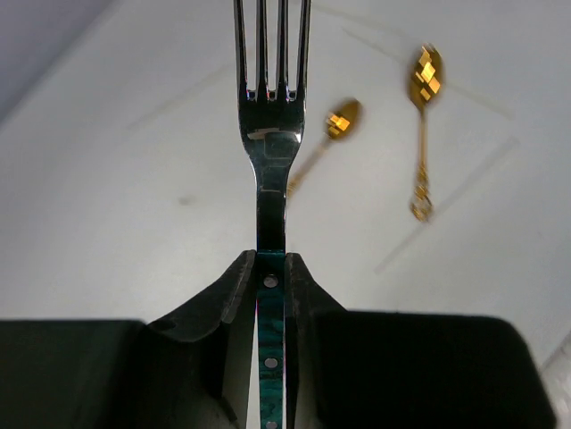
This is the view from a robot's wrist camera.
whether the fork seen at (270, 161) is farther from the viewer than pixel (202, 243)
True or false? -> false
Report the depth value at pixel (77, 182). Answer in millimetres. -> 443 millimetres
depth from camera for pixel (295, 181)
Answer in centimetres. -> 42.4 centimetres
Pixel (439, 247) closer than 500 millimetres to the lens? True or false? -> true
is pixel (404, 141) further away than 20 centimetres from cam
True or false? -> true
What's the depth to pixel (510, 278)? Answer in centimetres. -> 39.6 centimetres
